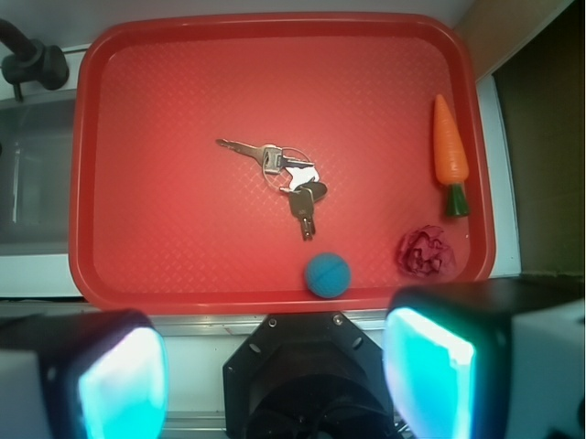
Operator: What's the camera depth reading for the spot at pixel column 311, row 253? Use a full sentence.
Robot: Looking through the camera, the spot at pixel column 311, row 253 is about 0.295 meters away.
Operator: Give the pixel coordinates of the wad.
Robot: column 426, row 252
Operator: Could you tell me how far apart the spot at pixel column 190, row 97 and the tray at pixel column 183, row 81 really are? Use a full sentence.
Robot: A string stretched from the spot at pixel column 190, row 97 to the tray at pixel column 183, row 81 would measure 0.020 meters.
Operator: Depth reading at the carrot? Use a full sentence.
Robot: Measured from the camera, the carrot is 0.282 meters away.
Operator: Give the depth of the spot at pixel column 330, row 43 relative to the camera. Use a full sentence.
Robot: The camera sees the spot at pixel column 330, row 43 at a depth of 0.314 meters.
